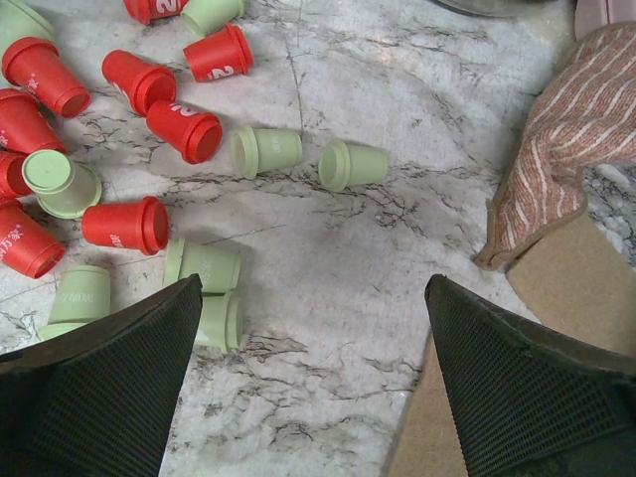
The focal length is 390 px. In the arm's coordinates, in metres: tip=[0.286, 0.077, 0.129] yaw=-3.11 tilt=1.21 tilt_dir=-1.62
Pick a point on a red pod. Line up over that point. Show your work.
Red pod: at (222, 55)
Where the gripper would land: (277, 323)
Error right in the image: about -0.048 m
Error up in the image: about 0.180 m
Image right, in the arm's axes = (cos(yaw), sin(yaw)) = (cos(-3.11), sin(-3.11)) = (-1.000, -0.032)
Image up, in the arm's axes = (-sin(yaw), cos(yaw)) = (0.032, -1.000)
Move = error right * image right + error up * image up = -0.048 * (-1.000, -0.032) + 0.180 * (0.032, -1.000) = (0.054, -0.178) m
Goal = tip + move = (0.286, 0.077) + (0.054, -0.178) = (0.340, -0.101) m
Distance to move = sqrt(0.054^2 + (-0.178)^2) = 0.186 m
Lined up before moving (within 0.02 m)? 0.186 >= 0.02, so no
